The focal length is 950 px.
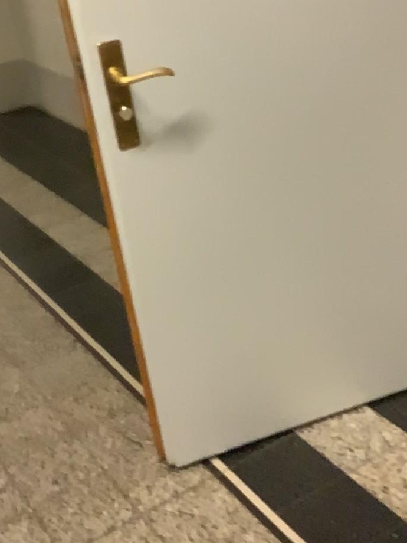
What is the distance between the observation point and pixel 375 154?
2239mm

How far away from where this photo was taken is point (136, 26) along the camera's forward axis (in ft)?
6.38

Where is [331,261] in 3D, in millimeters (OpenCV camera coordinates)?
(309, -26, 2314)

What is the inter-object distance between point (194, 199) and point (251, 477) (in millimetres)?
689

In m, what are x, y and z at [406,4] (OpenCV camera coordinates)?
(0.46, -0.60, 2.11)

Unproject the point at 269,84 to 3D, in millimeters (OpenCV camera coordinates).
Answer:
(147, -416, 2083)

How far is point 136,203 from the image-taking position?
2.09m

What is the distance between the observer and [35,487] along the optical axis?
7.97ft

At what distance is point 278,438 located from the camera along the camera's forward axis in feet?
7.98

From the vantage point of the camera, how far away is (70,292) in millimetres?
3320

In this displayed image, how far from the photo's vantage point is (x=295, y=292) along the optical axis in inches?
91.2

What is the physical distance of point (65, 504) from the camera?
2.35m

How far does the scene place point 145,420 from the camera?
98.6 inches
